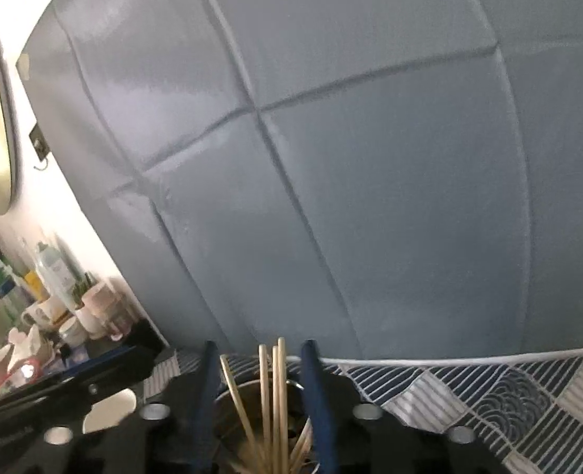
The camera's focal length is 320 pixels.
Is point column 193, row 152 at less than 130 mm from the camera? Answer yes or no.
no
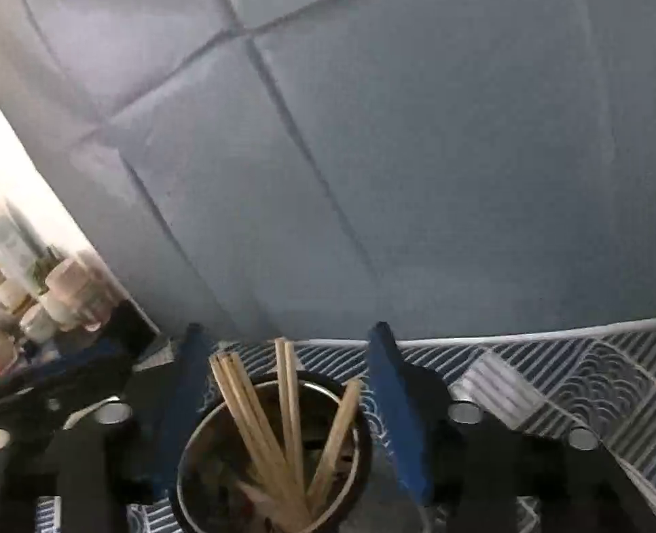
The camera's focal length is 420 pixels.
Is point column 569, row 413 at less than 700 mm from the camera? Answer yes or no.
yes
